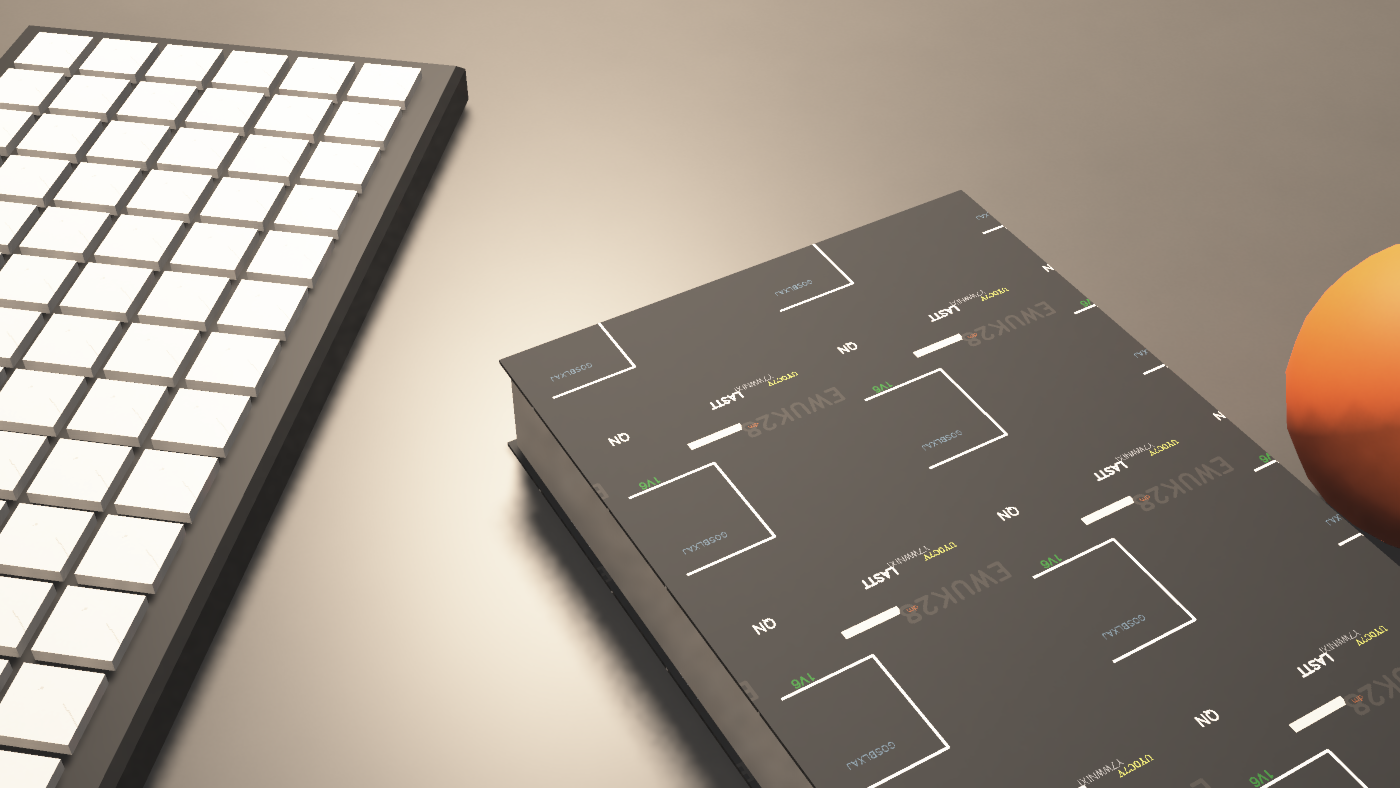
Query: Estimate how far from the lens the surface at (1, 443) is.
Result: 35.8 cm
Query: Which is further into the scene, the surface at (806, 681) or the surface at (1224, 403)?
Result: the surface at (1224, 403)
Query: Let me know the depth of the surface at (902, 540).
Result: 32.7 cm
